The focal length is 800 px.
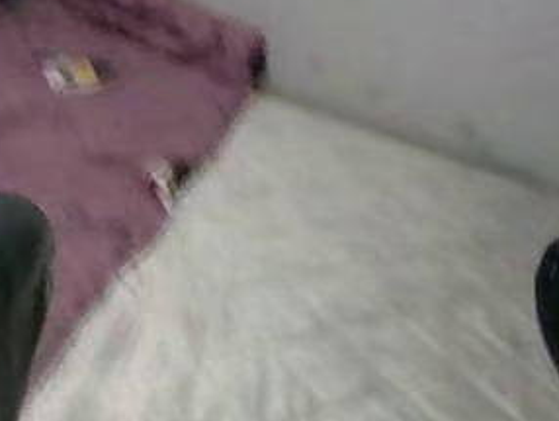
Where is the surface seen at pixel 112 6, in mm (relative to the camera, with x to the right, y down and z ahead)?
(-293, -355, 1375)

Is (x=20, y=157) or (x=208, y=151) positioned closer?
(x=20, y=157)

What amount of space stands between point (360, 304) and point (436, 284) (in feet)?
0.47

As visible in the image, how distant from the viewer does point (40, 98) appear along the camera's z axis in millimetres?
1096

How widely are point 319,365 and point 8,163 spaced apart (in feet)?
1.44

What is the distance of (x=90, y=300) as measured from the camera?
0.79 metres

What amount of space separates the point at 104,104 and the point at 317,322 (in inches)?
18.89

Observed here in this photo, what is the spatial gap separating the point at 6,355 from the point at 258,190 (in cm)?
104.0

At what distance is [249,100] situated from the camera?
1394 mm

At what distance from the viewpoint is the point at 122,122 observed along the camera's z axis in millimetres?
1108

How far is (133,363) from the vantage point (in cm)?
73.7

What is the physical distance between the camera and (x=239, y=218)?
1036 millimetres

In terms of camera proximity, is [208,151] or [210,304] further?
[208,151]

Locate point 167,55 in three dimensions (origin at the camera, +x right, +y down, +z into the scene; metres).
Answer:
(-0.195, -0.266, 1.361)

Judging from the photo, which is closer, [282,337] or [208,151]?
[282,337]

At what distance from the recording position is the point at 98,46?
132.4cm

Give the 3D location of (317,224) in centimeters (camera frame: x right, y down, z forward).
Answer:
(5.1, 1.9, 108.8)

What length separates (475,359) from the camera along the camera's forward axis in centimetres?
91.7

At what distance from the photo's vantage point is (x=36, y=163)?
954 mm

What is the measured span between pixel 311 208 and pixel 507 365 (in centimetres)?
34.5

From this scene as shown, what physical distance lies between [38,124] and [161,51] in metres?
0.38
